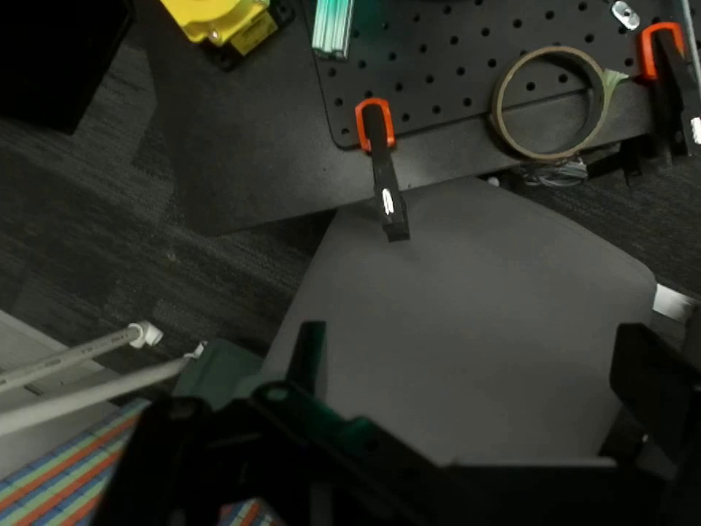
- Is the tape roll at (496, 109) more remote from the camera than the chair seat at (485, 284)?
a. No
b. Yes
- a.
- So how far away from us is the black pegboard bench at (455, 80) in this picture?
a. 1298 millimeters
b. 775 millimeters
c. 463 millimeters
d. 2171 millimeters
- c.
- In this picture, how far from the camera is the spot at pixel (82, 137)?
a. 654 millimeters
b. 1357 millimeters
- b.
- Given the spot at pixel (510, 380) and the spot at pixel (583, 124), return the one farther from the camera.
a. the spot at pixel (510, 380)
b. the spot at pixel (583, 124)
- a.
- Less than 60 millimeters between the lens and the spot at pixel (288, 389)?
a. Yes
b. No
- b.
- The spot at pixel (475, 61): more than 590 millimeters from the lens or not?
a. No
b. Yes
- a.
